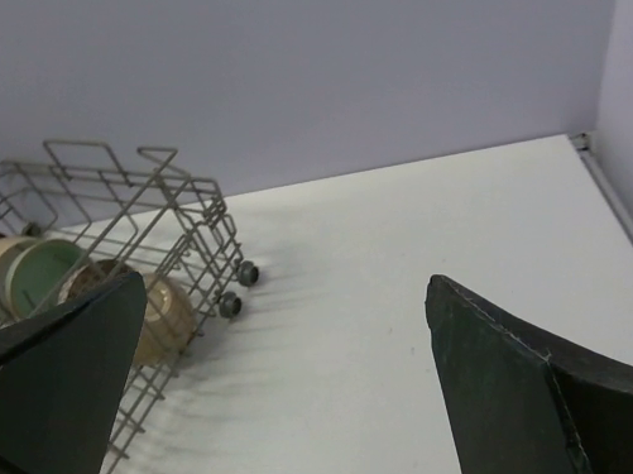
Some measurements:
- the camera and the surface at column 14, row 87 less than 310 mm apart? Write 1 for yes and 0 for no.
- 0
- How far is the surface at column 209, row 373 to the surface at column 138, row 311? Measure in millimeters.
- 490 mm
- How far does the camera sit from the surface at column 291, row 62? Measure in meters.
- 0.657 m
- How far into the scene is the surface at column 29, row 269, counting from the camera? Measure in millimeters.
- 606 mm
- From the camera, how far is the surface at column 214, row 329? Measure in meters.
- 0.647 m
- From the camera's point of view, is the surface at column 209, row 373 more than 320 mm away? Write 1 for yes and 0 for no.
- 1
